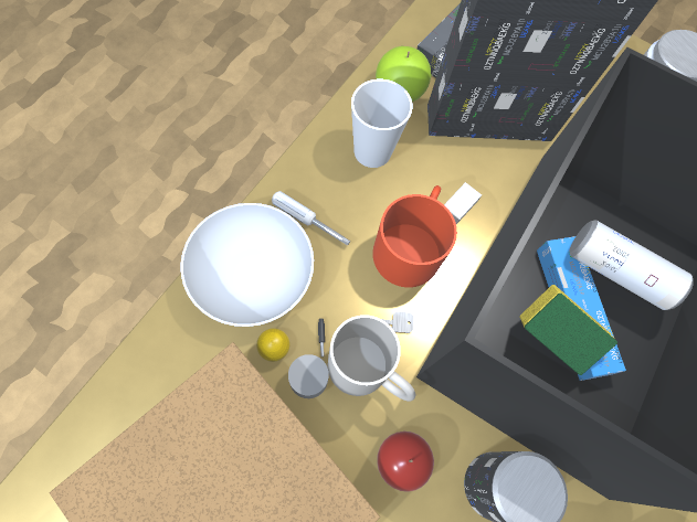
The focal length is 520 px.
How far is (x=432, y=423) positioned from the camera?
2.048 ft

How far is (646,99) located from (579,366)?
315 millimetres

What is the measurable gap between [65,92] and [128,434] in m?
1.440

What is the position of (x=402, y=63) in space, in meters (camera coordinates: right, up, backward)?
(0.075, 0.273, -0.720)

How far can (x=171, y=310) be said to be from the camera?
652 millimetres

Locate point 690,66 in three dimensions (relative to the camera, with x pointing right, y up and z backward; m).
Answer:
(0.443, 0.252, -0.677)

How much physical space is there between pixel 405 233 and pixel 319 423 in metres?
0.270

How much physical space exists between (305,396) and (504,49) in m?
0.463

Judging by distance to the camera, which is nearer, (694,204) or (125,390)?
(125,390)

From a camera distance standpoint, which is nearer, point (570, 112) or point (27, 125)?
point (570, 112)

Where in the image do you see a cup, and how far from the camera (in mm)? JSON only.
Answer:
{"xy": [379, 113], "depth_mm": 714}

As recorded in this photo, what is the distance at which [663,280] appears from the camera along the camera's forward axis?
613 mm

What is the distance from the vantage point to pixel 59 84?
1.616m

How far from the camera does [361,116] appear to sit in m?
0.708

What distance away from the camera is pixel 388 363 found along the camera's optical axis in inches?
24.33

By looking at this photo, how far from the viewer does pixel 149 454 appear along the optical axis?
1.709 feet

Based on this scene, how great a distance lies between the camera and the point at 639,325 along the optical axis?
0.681 metres

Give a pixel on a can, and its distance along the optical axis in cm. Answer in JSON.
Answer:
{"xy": [516, 489], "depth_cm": 50.1}

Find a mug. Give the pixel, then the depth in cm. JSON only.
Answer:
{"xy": [367, 358], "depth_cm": 64.3}

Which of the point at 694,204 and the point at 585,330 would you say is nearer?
the point at 585,330

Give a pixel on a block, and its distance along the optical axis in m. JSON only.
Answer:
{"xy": [462, 201], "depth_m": 0.712}
